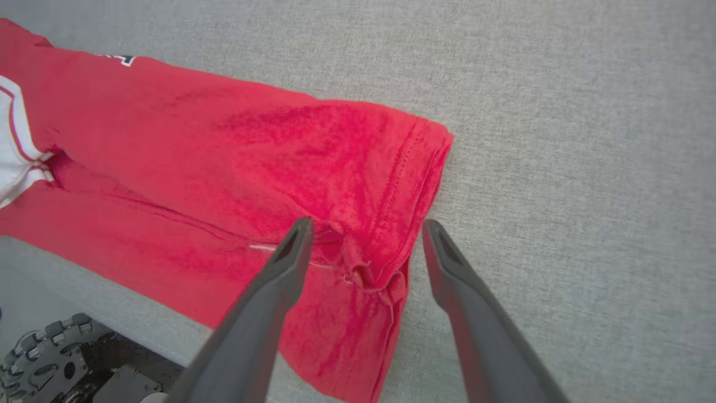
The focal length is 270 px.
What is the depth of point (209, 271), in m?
0.161
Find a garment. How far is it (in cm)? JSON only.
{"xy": [170, 161], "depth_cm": 17.5}
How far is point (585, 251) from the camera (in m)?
0.130
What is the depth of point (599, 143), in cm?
13.8
